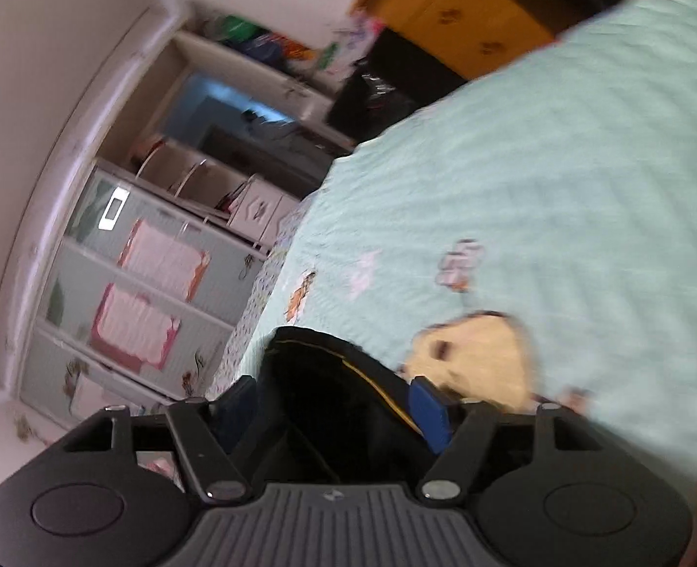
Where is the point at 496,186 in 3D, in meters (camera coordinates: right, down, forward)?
(0.104, -0.068, 0.234)

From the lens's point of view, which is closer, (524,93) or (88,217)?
(524,93)

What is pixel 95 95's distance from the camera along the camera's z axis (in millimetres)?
2033

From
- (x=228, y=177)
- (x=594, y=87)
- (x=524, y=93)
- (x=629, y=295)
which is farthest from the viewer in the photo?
(x=228, y=177)

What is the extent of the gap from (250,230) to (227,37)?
1450mm

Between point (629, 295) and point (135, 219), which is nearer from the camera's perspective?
point (629, 295)

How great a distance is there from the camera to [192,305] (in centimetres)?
240.1

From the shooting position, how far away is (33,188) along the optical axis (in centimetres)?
195.9

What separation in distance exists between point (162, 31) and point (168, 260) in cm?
186.5

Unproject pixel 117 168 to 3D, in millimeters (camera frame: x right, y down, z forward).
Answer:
(-1662, -850, 2170)

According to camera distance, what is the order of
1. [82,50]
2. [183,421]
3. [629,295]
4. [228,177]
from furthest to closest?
[228,177] → [82,50] → [629,295] → [183,421]

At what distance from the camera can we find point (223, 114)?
10.661 feet

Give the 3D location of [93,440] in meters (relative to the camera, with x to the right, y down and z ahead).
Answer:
(-0.062, 0.038, 0.067)

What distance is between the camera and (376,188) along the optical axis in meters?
0.515

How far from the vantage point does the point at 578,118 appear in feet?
0.566

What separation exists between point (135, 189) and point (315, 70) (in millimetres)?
1494

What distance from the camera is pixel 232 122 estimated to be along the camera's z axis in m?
3.301

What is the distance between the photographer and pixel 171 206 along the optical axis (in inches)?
90.85

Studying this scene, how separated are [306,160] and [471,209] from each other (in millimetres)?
3857

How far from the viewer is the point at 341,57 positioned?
1658 millimetres

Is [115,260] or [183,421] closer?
[183,421]

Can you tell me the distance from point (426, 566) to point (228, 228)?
254.9 cm

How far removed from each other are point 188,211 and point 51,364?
1.692m
